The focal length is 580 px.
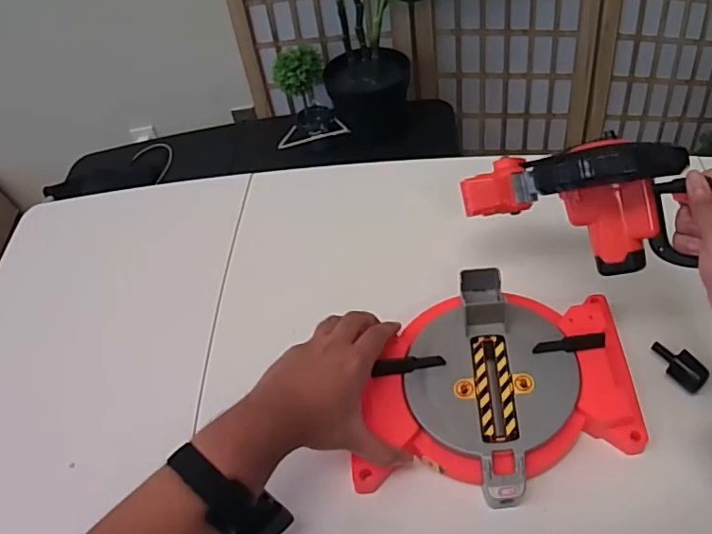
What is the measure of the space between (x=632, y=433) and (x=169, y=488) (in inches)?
14.64

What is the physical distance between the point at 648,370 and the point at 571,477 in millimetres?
130

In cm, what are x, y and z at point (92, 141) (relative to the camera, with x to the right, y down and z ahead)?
(-74.0, -35.2, 147.1)

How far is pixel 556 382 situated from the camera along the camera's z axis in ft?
1.522

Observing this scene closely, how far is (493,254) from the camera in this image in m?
0.596

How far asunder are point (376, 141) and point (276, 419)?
0.940 metres

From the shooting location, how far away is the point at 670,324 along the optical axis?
0.508 m

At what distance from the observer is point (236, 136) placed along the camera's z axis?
1.427 m

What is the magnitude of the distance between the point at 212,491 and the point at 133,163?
1175 mm

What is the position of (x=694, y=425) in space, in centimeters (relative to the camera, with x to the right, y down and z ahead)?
(30.8, 14.4, 45.2)

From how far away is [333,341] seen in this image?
46.5cm

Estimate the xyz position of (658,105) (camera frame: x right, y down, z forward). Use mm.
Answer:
(738, -422, 1269)

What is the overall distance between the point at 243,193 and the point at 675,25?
103.2 centimetres

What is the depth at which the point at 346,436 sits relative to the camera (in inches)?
17.18

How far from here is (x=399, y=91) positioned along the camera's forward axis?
1192mm

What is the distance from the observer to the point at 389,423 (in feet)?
1.532

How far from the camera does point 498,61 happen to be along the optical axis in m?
1.245
